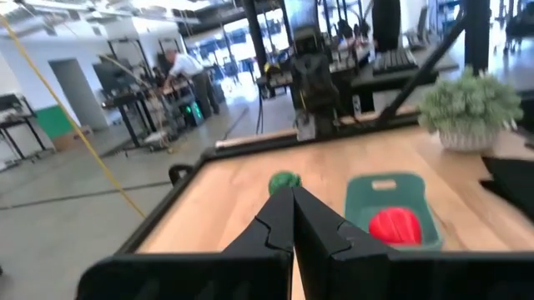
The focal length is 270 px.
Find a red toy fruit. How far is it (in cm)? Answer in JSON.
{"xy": [394, 225], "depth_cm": 30.9}
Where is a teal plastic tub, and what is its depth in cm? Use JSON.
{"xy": [379, 192], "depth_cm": 41.4}
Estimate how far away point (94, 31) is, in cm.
501.7
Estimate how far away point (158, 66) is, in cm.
474.3
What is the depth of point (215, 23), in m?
5.02
